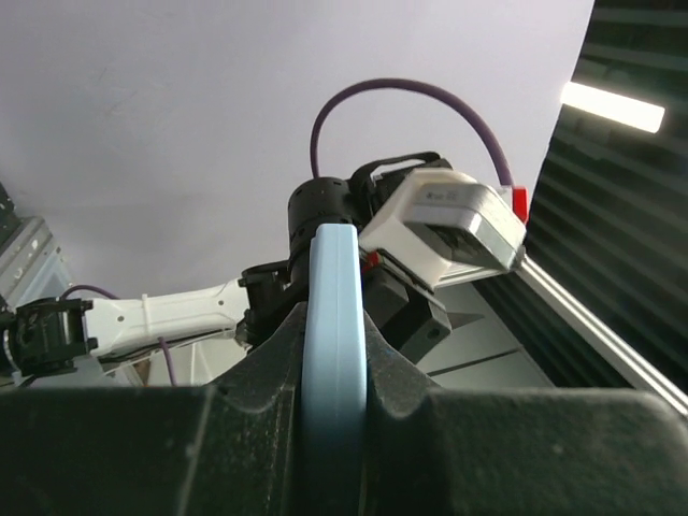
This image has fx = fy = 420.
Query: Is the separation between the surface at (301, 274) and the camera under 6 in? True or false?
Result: False
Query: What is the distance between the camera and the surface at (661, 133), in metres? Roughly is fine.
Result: ~1.82 m
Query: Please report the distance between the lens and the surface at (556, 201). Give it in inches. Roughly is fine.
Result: ~100 in
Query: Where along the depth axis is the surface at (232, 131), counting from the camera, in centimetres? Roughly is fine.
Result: ~67 cm
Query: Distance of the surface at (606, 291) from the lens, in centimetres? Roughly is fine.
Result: ~226 cm
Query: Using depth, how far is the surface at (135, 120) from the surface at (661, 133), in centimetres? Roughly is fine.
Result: ~212 cm
